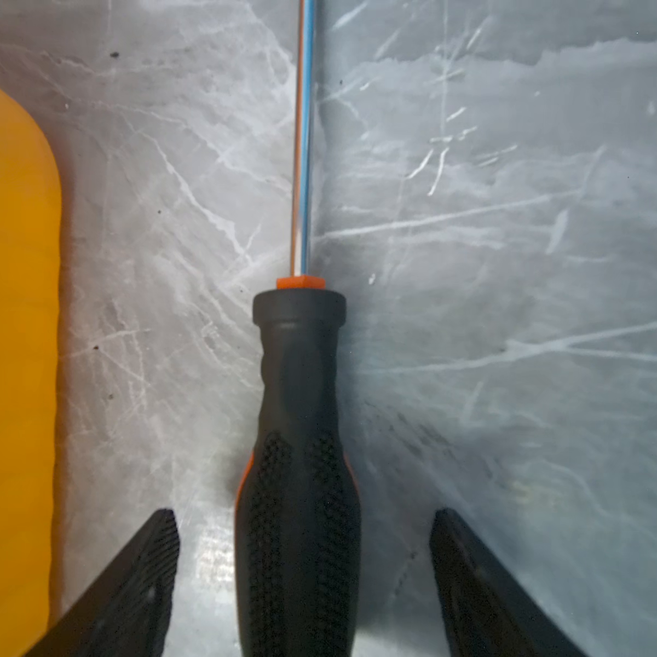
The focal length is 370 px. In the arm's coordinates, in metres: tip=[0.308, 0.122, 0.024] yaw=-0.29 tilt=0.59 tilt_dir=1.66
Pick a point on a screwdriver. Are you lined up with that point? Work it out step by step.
Screwdriver: pixel (298, 397)
Spot straight below the gripper: (308, 530)
Offset right in the picture ~ 0.001 m
Offset up in the picture ~ 0.033 m
Picture right, in the arm's axes = (cos(yaw), sin(yaw)) = (cos(-0.29), sin(-0.29)) = (0.958, -0.286)
Picture up, in the arm's axes = (-sin(yaw), cos(yaw)) = (0.286, 0.958)
Move = offset right * picture right + offset up * picture up = 0.001 * (0.958, -0.286) + 0.033 * (0.286, 0.958) = (0.010, 0.031) m
New position = tip + move = (0.308, 0.122) + (0.010, 0.031) = (0.318, 0.153) m
Length of the move = sqrt(0.010**2 + 0.031**2) = 0.033 m
Lined up (within 0.02 m)? 0.033 >= 0.02, so no
